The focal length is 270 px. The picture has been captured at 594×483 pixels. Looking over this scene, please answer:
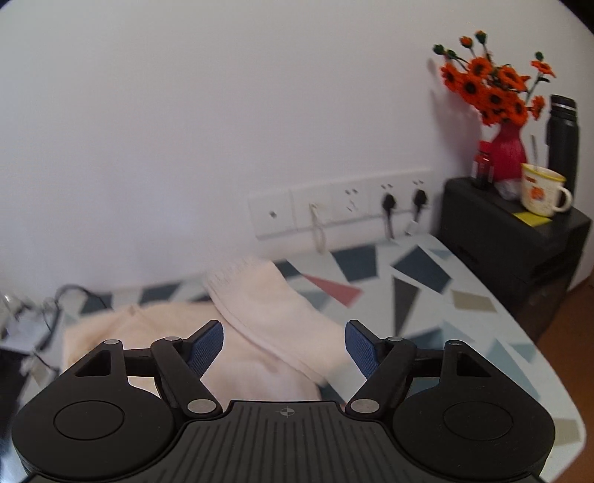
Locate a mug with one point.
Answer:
[542,190]

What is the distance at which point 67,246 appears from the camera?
0.530 metres

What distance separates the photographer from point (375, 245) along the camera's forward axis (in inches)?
23.87

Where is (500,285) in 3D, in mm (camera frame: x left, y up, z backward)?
(-411, -51, -405)

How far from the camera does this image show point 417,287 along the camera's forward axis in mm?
470

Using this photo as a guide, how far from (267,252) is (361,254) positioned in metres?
0.203

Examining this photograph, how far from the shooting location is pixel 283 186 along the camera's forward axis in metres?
0.541

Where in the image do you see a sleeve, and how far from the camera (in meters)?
(275,308), 0.400 meters

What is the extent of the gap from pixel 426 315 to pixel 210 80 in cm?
55.7

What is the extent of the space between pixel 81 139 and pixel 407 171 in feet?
2.313

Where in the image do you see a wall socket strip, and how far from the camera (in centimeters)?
[342,208], 57.8 centimeters

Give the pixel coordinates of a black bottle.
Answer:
(563, 134)

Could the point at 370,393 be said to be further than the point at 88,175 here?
No

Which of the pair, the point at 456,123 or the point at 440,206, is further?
the point at 440,206

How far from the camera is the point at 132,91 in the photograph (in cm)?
40.3

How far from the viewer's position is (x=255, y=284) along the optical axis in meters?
0.453

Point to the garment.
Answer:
(230, 342)

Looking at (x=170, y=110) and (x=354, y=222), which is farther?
(x=354, y=222)

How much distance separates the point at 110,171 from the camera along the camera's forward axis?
1.547ft

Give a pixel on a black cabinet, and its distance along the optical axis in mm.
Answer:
[516,242], 352 mm

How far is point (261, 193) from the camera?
21.40 inches

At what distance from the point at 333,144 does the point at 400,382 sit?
51.9 centimetres

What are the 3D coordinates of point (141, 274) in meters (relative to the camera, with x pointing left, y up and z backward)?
(0.332, -0.037, -0.595)
